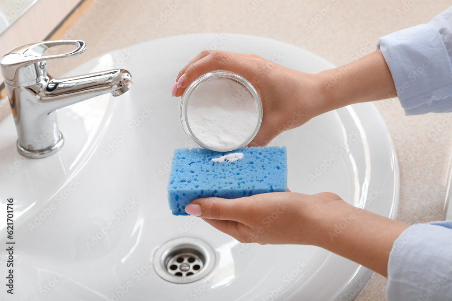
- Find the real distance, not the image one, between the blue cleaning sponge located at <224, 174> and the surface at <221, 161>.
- I get 21 mm.
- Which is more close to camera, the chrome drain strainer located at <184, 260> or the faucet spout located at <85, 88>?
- The faucet spout is the nearer one.
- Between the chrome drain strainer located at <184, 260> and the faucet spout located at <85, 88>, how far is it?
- Roughly 237 mm.
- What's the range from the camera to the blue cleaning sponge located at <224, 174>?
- Looks like 640 mm.
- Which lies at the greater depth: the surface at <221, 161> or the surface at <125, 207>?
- The surface at <125, 207> is the farther one.
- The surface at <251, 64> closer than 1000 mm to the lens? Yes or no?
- Yes
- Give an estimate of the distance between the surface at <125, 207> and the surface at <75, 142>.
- I'd say 99 mm.
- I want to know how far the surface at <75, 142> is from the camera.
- Roughly 726 mm.
